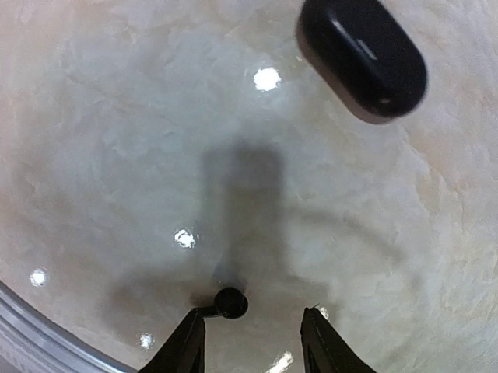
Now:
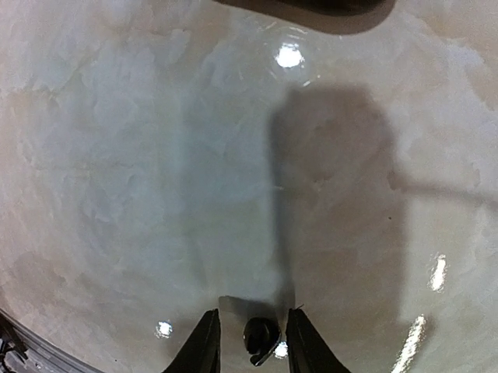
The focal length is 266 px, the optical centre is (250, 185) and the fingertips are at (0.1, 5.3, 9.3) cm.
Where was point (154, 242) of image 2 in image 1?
[159, 189]
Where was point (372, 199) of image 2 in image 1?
[329, 221]
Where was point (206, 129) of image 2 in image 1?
[251, 130]
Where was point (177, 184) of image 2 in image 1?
[208, 156]
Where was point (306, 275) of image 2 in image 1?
[265, 256]
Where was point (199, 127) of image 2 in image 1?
[246, 127]
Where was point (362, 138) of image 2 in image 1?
[341, 183]
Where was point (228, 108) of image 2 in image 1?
[273, 125]
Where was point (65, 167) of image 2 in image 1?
[106, 93]
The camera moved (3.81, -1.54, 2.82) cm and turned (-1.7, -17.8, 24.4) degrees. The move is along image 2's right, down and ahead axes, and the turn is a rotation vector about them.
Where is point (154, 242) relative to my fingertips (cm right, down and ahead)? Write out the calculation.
Match in image 1: (159, 189)
Lens distortion: small
Corrected for the turn = (159, 189) rotated by (1.7, 17.8, -24.4) degrees = (250, 200)
Disparity in x = 250 - 154 = 96 px
Pixels from centre = 250 - 250 = 0 px
Depth = (focal length * move right - pixels from centre * move ahead) / disparity = (266 * 3.81 - 0 * 2.82) / 96 = (1013.46 - 0) / 96 = 1013.46 / 96 = 10.6 cm
Right of the camera ~ -4.0 cm
Down from the camera ~ 2.4 cm
Offset = (right, down, depth) - fingertips = (-4.0, 2.4, 10.6) - (0.1, 5.3, 9.3) = (-4.1, -2.9, 1.3) cm
If I closed now, would that point be between the fingertips? no
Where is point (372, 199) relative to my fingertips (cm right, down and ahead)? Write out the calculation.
Match in image 1: (329, 221)
Lens distortion: small
Corrected for the turn = (329, 221) rotated by (1.7, 17.8, -24.4) degrees = (437, 157)
Disparity in x = 437 - 372 = 65 px
Pixels from centre = 437 - 250 = 187 px
Depth = (focal length * move right - pixels from centre * move ahead) / disparity = (266 * 3.81 - 187 * 2.82) / 65 = (1013.46 - 527.34) / 65 = 486.12 / 65 = 7.5 cm
Right of the camera ~ 3.7 cm
Down from the camera ~ 0.4 cm
Offset = (right, down, depth) - fingertips = (3.7, 0.4, 7.5) - (0.1, 5.3, 9.3) = (3.6, -4.9, -1.8) cm
If I closed now, would that point be between the fingertips? no
